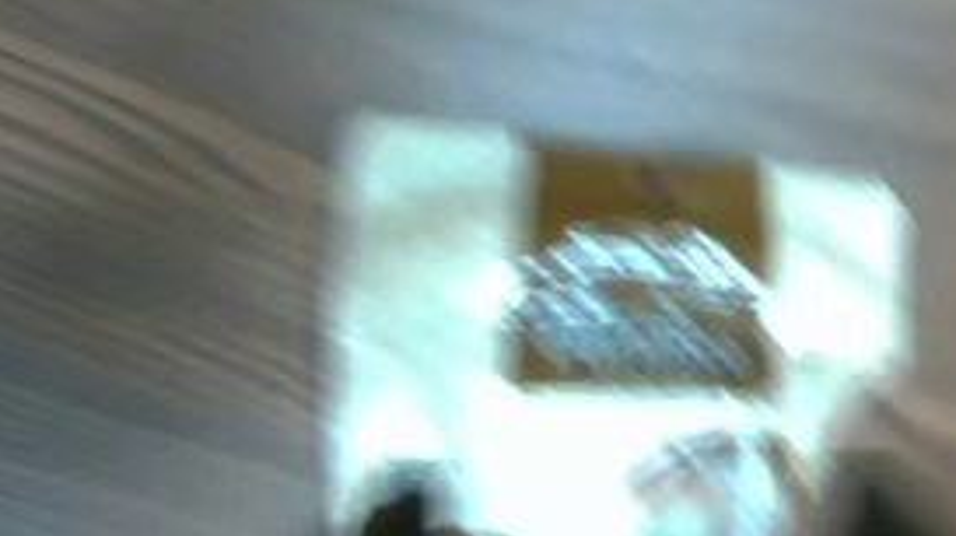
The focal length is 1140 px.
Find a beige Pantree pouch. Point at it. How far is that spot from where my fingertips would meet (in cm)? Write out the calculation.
Where the fingertips would meet: at (603, 513), depth: about 9.5 cm
Beige Pantree pouch: at (625, 317), depth: about 28.7 cm
Ahead = object depth - fingertip depth = 28.7 - 9.5 = 19.2 cm
Right of the fingertips: about 0.4 cm
Down from the fingertips: about 1.8 cm
Distance = sqrt(ahead^2 + right^2 + down^2) = sqrt(19.2^2 + 0.4^2 + 1.8^2) = 19.3 cm
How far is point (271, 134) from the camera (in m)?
0.286
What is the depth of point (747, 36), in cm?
31.5
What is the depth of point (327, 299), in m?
0.291
